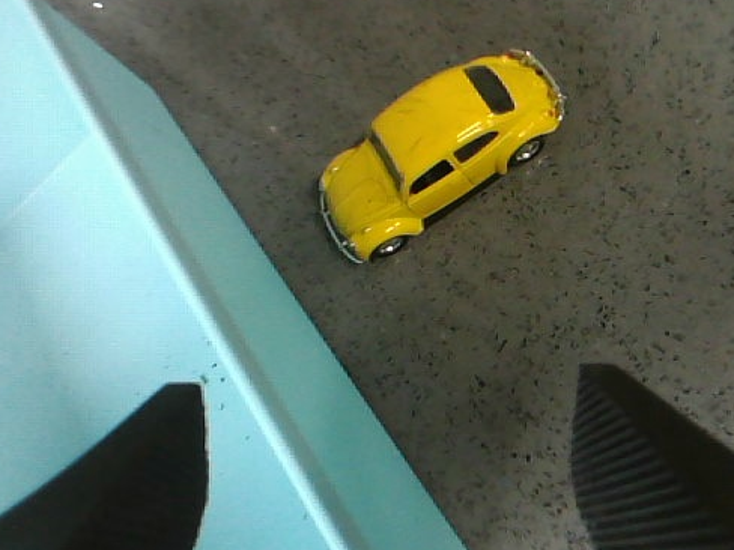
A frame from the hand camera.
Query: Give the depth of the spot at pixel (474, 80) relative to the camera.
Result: 27.9 centimeters
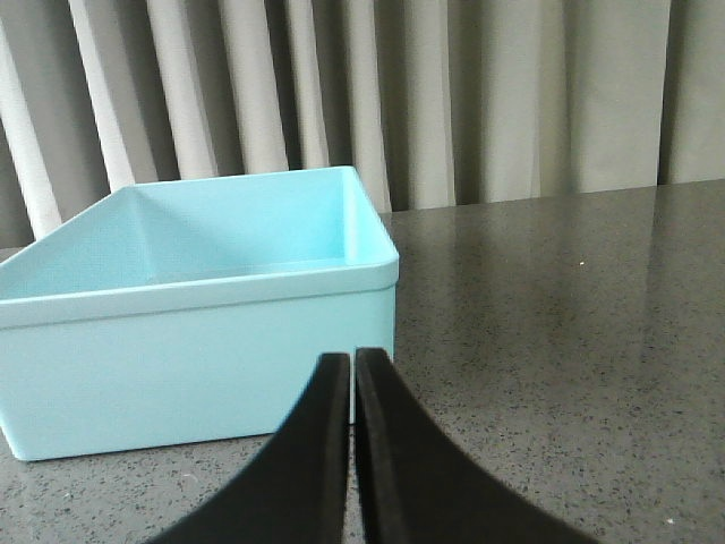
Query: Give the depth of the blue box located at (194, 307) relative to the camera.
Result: 28.6 centimeters
